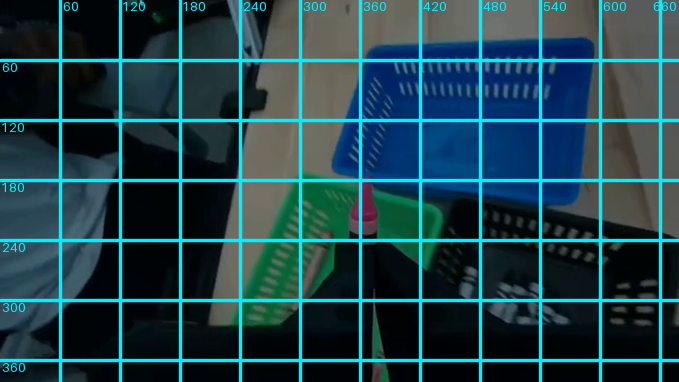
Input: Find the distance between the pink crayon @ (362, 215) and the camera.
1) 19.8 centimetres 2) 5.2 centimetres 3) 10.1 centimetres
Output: 3)
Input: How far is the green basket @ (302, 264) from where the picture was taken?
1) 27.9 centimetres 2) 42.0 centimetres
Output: 1)
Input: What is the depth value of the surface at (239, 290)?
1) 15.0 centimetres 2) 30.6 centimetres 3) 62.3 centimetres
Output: 2)
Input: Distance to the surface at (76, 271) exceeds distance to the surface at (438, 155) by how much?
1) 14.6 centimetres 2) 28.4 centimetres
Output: 2)
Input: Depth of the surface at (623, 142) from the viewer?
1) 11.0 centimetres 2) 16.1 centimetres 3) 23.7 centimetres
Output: 3)
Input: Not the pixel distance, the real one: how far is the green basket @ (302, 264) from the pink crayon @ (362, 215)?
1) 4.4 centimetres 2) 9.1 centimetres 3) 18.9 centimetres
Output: 3)
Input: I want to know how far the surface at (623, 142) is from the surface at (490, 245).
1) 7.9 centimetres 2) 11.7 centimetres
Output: 2)
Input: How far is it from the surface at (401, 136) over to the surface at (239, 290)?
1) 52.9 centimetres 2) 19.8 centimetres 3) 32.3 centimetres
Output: 2)
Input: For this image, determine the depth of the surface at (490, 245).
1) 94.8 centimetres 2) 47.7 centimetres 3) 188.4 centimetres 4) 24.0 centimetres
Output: 4)
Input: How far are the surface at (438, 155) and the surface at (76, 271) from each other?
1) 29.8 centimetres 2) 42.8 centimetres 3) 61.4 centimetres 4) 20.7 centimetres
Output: 3)
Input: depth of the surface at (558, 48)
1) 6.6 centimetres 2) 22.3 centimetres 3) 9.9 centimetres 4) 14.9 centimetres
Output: 2)
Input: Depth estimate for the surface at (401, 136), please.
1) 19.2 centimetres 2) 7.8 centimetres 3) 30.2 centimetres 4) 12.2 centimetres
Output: 3)
